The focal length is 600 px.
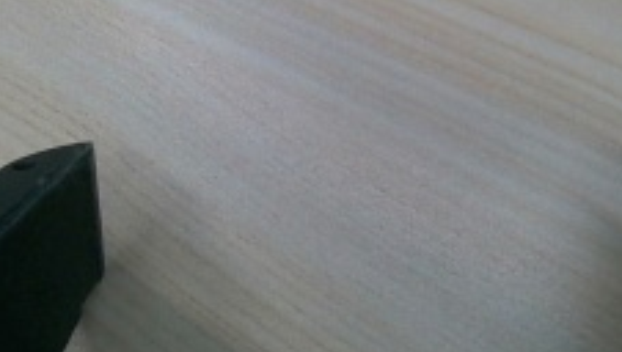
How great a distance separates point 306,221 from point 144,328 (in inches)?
1.24

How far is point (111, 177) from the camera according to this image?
10.8 cm

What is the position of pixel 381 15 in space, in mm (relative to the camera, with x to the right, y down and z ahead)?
(14, -33, 121)

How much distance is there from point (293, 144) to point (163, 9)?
0.04 m

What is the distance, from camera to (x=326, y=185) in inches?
4.22

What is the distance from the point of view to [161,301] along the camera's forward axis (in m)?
0.10

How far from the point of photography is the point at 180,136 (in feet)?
0.36

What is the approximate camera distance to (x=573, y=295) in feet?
0.33

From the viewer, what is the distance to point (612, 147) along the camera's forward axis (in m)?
0.11

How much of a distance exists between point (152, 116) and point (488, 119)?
63mm

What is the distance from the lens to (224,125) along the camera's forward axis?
112 mm

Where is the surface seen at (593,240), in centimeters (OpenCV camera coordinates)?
(4.8, 1.1, 10.3)

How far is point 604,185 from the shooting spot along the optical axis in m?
0.11

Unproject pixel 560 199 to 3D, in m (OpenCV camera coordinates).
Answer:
(0.044, 0.004, 0.106)

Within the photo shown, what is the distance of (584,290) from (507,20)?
0.06 m

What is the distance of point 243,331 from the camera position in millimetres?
98

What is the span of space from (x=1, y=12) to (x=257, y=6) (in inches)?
2.09
